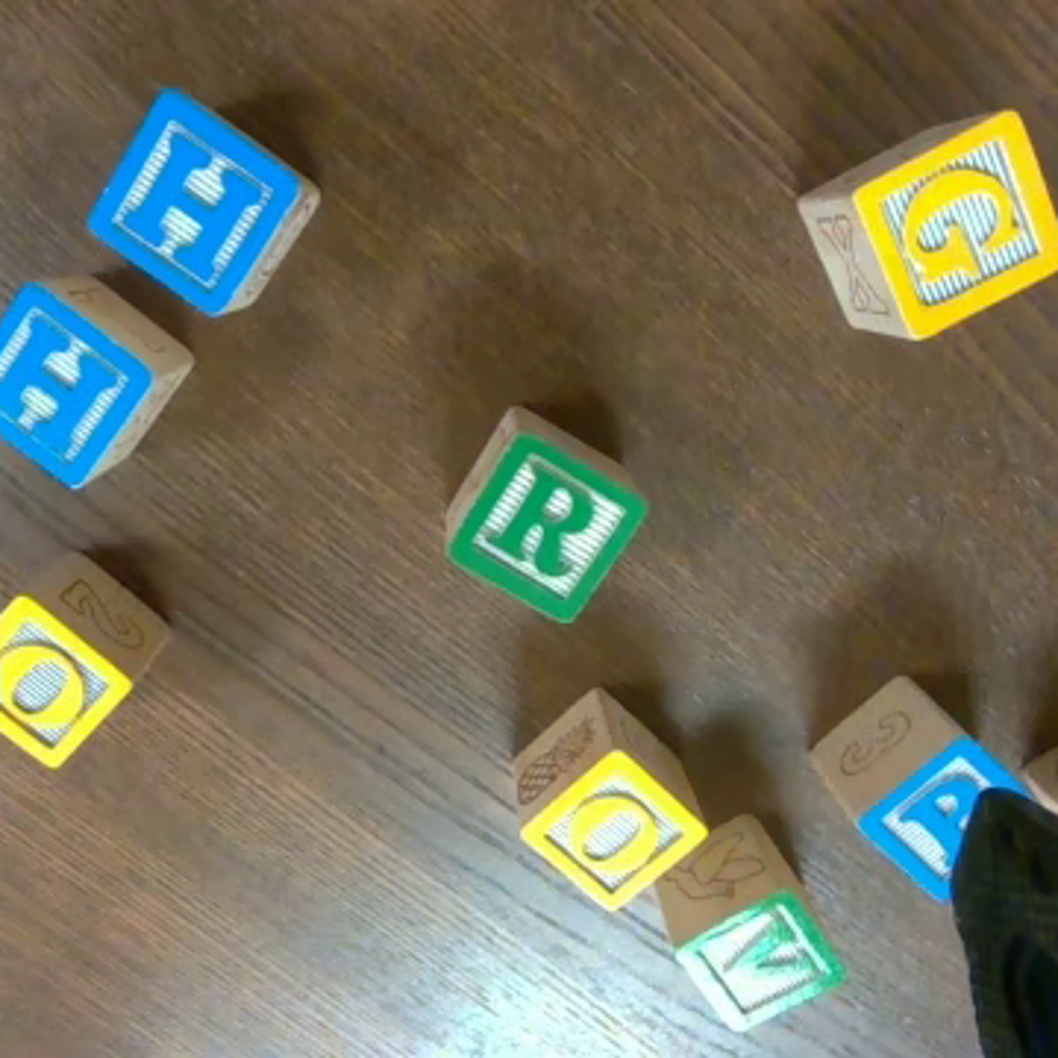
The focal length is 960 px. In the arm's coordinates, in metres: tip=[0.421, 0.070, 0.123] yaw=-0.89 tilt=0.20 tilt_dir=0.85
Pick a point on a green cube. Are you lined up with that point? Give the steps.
Green cube: at (548, 512)
Spot straight below the gripper: (443, 532)
Gap right in the picture ≈ 0.021 m
Gap up in the picture ≈ 0.013 m
Picture right, in the arm's axes = (cos(yaw), sin(yaw)) = (cos(-0.89), sin(-0.89)) = (0.629, -0.777)
Picture up, in the arm's axes = (-sin(yaw), cos(yaw)) = (0.777, 0.629)
Move = gap right · picture right + gap up · picture up = 0.021 · (0.629, -0.777) + 0.013 · (0.777, 0.629) = (0.023, -0.008) m
Goal = tip + move = (0.421, 0.070) + (0.023, -0.008) = (0.444, 0.062) m
Distance to move = √(0.023² + (-0.008)²) = 0.024 m
Lined up (within 0.02 m)? 0.024 ≥ 0.02, so no
